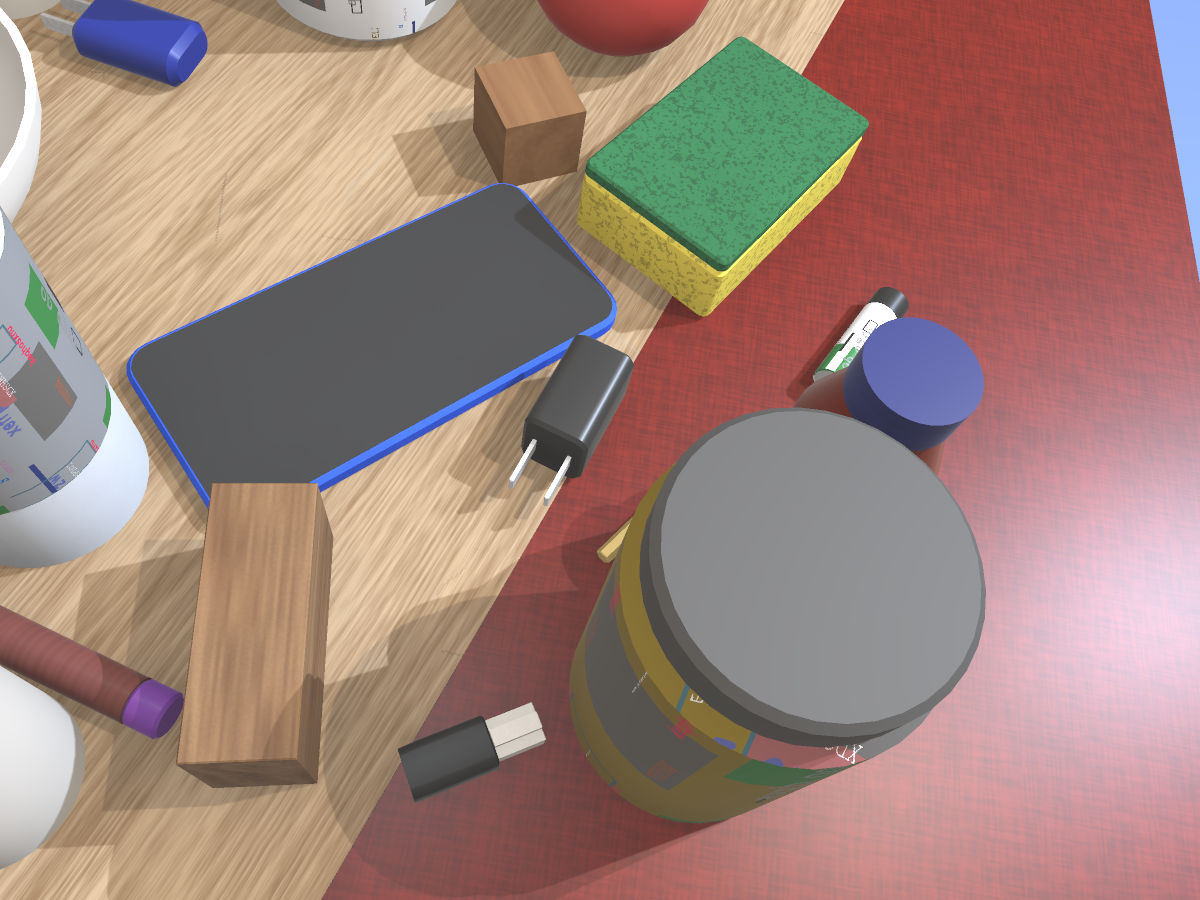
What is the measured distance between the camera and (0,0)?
0.383 meters

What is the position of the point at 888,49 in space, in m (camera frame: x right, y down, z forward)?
(0.136, -0.189, 0.457)

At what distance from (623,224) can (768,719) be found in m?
0.228

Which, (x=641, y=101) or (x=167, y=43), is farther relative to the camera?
(x=641, y=101)

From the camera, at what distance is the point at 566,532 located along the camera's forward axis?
32.4 centimetres

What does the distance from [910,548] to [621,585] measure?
0.196ft

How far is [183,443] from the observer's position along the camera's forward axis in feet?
1.018

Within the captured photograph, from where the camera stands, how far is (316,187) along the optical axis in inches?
14.71

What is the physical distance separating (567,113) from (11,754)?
0.893 ft

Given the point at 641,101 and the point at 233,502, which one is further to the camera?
the point at 641,101

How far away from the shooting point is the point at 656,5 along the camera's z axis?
1.251ft

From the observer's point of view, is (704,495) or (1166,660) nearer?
(704,495)

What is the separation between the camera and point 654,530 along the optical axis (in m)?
0.191

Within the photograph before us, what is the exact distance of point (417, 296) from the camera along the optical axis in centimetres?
34.8

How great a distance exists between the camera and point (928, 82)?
0.450 meters

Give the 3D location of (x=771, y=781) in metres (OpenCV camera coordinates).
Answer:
(0.037, 0.072, 0.209)

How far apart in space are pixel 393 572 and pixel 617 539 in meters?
0.073

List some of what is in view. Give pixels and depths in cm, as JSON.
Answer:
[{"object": "plug", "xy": [468, 750], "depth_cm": 27.6}, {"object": "cube", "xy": [528, 119], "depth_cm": 36.0}]
